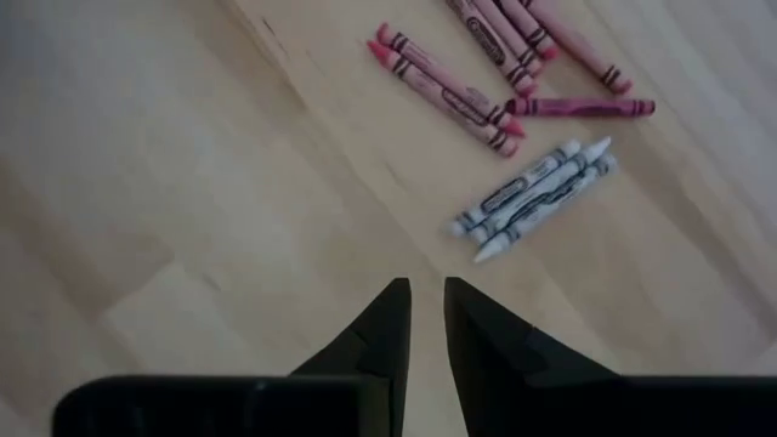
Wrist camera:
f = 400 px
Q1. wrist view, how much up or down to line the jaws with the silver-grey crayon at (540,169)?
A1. Up: 0.9 cm

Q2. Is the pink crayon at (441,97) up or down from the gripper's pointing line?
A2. Up

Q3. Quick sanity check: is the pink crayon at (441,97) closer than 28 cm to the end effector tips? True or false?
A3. True

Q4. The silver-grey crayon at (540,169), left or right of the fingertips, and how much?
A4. Right: 6.6 cm

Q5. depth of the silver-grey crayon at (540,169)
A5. 20.4 cm

